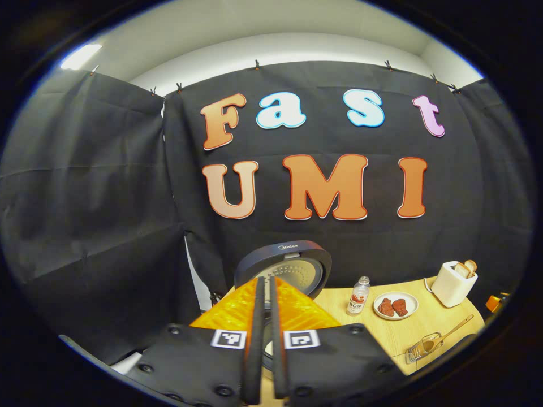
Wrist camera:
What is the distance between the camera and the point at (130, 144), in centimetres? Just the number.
68.0
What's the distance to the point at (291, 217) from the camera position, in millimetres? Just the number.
802
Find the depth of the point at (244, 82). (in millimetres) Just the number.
784
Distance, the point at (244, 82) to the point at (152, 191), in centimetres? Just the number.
85.2
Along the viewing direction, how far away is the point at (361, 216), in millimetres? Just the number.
717
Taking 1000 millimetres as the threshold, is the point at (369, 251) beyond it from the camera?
No.
